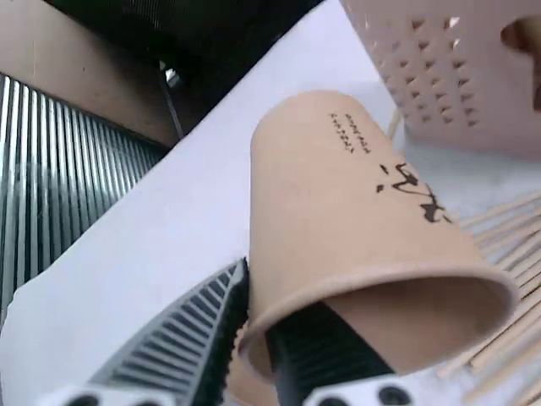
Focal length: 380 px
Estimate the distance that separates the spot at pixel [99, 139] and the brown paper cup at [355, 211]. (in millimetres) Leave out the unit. 1039
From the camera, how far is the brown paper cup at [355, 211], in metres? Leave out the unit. 0.100
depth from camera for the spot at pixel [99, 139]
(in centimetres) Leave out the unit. 100.9
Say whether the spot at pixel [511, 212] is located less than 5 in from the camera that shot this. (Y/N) N
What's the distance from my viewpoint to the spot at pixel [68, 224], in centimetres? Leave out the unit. 79.6
